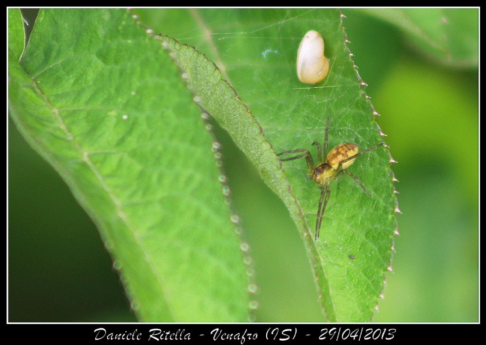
Tell me how far it is between the white egg sac at (312, 59) and the spider at (328, 168). Answer: Approx. 1.3 centimetres.
Jaw opening for the spider at (328, 168)? Answer: Approx. 1.1 centimetres.
Find the depth of the white egg sac at (312, 59). Answer: Approx. 5.7 centimetres.
